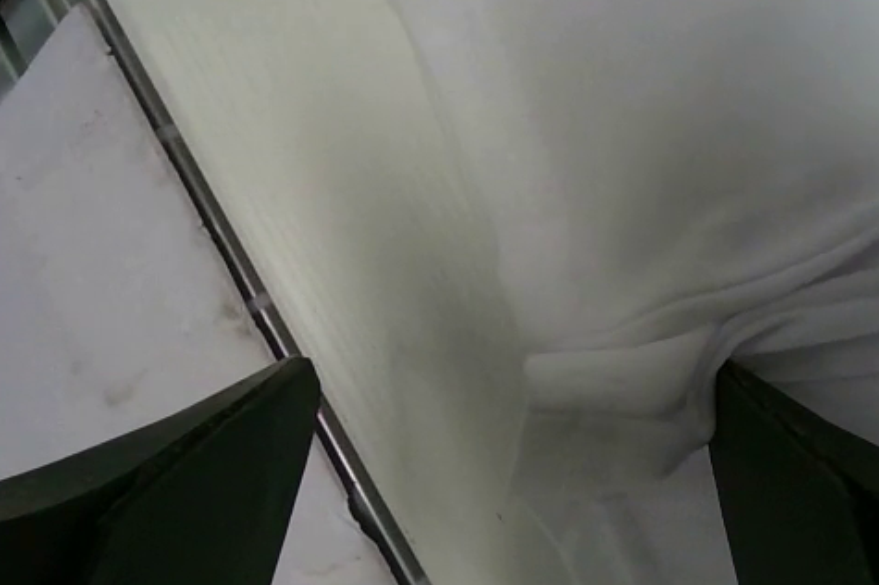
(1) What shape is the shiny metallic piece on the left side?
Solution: It is long, thin and straight.
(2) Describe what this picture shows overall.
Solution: Two dark gripper fingers reach in from the lower left and lower right. Pale fabric fills much of the view and is bunched into folds near the right finger. On the left, a thin metallic strip runs diagonally beside an off-white surface with a few smudges.
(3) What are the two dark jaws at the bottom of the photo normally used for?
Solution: Gripping and picking things up
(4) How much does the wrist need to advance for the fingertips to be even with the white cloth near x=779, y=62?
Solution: The approach depth from the fingertips to the white cloth near x=779, y=62 is about 0.030 m.
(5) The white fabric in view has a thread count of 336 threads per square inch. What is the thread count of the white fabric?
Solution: 336 threads per square inch
